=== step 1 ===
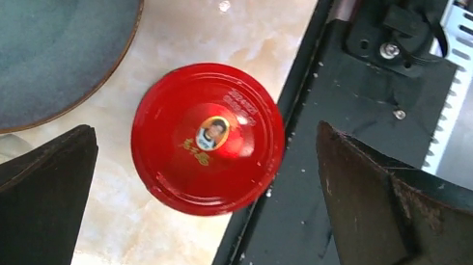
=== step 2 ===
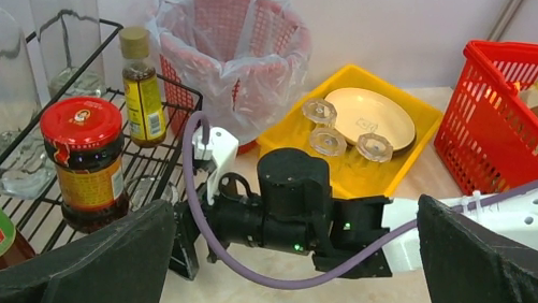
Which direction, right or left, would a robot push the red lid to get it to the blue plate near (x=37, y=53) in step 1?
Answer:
left
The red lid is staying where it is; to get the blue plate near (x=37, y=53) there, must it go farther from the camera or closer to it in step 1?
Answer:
closer
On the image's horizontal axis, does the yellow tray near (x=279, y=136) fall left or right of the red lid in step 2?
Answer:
right
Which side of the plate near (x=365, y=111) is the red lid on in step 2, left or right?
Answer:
left
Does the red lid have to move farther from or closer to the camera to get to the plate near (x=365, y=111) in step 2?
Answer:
farther
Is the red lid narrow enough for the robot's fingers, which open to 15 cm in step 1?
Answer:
Yep.
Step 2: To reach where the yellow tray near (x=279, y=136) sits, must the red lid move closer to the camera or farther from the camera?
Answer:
farther
